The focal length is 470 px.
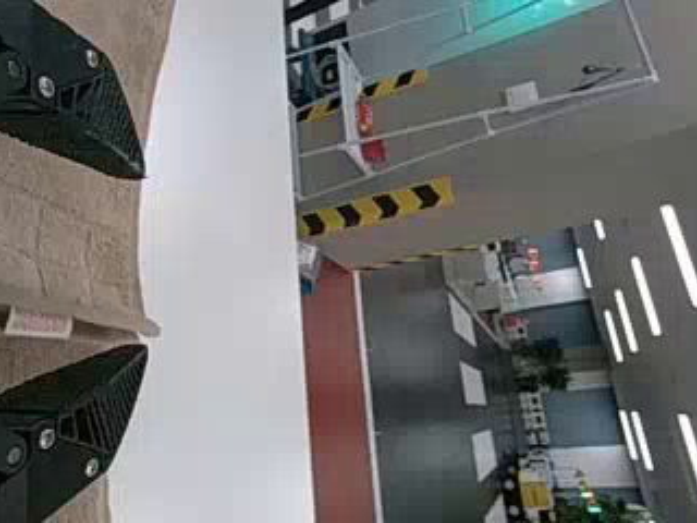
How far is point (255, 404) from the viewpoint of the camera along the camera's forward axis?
394 millimetres

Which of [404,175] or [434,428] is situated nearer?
[404,175]

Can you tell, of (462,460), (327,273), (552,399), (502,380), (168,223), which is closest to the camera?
(168,223)

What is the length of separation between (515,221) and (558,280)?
1286.7 cm

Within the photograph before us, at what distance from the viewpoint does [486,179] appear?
2071 mm

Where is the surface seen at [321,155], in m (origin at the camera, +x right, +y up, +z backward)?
(-0.141, 0.533, -2.379)

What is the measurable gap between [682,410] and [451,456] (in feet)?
13.976

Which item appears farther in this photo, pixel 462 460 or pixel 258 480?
pixel 462 460

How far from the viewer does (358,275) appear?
11.307 ft

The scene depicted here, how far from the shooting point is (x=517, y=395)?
1348.5 cm

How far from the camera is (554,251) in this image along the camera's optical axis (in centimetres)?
1344.0

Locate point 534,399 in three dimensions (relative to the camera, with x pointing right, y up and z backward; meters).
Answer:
(5.312, -3.967, -13.896)

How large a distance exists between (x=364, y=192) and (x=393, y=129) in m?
0.346

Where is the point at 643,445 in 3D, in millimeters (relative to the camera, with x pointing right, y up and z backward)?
(5997, -3754, -9985)

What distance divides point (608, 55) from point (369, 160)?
1.061 m

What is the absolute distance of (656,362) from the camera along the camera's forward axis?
7933mm

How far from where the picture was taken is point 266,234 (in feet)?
1.544

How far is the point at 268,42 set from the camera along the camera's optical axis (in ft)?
1.851

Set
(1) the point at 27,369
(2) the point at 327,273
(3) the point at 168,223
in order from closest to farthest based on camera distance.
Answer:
1. (1) the point at 27,369
2. (3) the point at 168,223
3. (2) the point at 327,273

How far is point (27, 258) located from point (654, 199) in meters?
2.737

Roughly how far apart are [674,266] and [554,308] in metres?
8.485

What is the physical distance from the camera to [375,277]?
3857 mm
